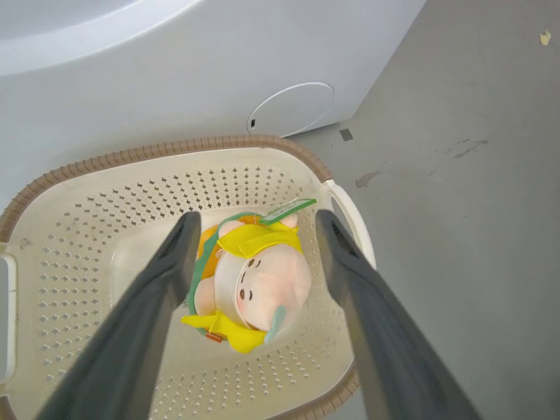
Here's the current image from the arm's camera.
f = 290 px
From where the picture was taken, the surface at (443, 319) is about 39.3cm away.
From the look of it, the surface at (351, 381) is 21.5cm from the camera.
The surface at (462, 74) appears at a camera distance of 51.9cm.
